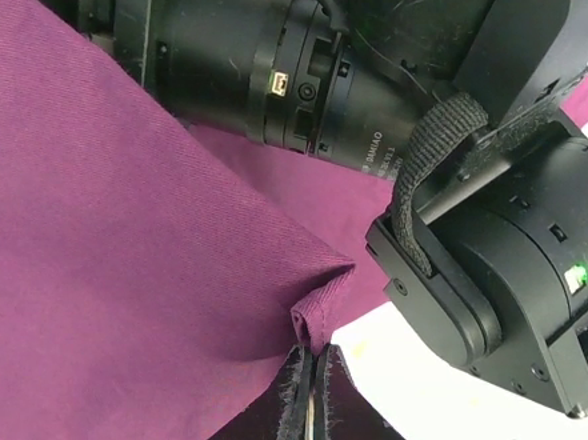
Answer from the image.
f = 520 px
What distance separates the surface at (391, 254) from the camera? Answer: ~162 mm
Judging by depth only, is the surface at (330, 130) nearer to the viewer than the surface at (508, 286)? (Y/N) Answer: N
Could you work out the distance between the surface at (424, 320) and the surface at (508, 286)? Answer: ~33 mm
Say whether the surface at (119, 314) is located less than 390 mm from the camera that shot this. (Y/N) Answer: Y
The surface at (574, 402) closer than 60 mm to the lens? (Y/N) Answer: N
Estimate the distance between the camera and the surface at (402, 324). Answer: ~435 mm
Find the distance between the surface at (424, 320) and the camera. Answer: ~161 mm
